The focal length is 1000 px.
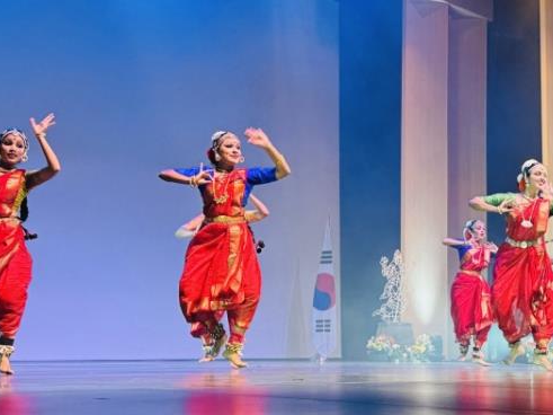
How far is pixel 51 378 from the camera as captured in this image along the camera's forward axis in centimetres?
415

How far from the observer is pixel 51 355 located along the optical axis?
878 cm

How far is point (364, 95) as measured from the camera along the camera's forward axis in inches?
436

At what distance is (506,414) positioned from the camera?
1.94 meters

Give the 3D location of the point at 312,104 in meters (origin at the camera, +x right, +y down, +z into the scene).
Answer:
(0.40, -1.13, 10.97)

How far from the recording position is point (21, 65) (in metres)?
8.91

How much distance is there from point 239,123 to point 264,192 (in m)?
0.80

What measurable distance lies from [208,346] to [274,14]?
588cm

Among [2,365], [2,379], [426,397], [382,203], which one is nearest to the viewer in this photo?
[426,397]

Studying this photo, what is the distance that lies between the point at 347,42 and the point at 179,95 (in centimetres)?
235

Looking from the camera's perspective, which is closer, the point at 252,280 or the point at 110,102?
the point at 252,280

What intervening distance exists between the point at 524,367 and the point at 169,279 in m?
3.59

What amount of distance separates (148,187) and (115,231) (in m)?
0.54

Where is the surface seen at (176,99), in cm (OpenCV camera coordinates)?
(-98, -105, 981)

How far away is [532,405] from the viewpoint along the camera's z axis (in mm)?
2222

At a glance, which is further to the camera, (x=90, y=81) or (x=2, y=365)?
(x=90, y=81)

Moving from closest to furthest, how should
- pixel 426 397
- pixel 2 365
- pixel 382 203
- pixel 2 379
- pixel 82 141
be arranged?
pixel 426 397, pixel 2 379, pixel 2 365, pixel 82 141, pixel 382 203

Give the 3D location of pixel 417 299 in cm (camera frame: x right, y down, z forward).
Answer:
(149, 97, 1058)

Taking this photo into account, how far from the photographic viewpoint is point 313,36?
11.0m

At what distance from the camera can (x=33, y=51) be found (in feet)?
29.4

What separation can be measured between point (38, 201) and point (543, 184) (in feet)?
15.6

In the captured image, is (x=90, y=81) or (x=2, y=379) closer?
(x=2, y=379)

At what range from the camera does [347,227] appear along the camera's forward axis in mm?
11089
